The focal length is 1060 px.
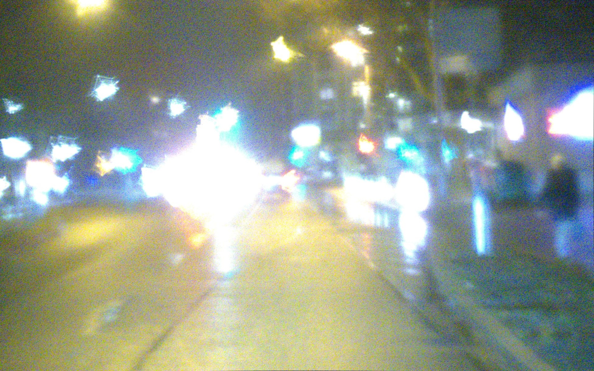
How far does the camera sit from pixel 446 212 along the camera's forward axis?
37223mm

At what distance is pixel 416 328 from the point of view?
9.88 metres

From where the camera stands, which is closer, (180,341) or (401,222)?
(180,341)

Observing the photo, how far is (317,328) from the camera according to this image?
391 inches

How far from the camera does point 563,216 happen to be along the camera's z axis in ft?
51.8

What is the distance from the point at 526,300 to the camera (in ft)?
36.4

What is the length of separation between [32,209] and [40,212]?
3.11m

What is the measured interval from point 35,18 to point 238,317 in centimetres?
5455

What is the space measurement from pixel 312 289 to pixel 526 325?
12.7 ft

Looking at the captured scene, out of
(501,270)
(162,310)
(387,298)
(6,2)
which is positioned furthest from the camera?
(6,2)

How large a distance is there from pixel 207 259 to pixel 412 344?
8.66 m

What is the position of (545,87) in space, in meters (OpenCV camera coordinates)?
(7.81, -2.92, 33.00)

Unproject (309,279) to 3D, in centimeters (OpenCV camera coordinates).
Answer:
(19, 129, 1401)

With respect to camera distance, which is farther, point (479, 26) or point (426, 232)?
point (426, 232)

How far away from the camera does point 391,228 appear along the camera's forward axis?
37429mm

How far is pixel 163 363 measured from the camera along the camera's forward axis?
26.4ft

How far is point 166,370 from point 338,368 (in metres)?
1.28

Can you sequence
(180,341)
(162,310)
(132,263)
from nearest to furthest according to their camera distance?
1. (180,341)
2. (162,310)
3. (132,263)

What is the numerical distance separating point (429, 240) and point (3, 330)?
79.8ft

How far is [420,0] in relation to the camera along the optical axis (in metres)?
39.3

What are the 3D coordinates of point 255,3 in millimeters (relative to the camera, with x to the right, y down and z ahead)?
(-1887, -8433, 50555)

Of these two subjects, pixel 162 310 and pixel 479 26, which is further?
pixel 479 26

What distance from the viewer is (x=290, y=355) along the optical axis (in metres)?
8.51
